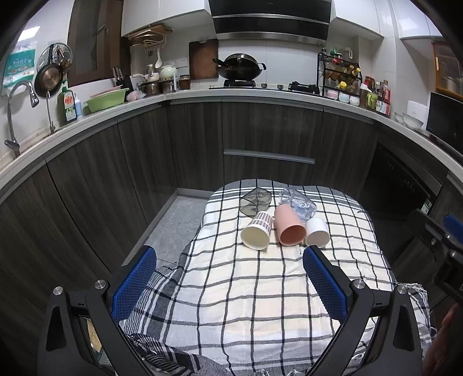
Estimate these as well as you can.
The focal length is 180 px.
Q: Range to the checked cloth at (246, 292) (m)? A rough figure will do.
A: 0.34
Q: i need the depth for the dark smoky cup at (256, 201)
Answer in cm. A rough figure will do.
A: 55
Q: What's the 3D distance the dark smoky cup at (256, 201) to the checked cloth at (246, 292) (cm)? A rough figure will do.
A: 29
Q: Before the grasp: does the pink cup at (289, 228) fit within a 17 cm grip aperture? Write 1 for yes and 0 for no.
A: 1
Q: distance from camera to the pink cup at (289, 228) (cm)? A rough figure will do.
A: 44
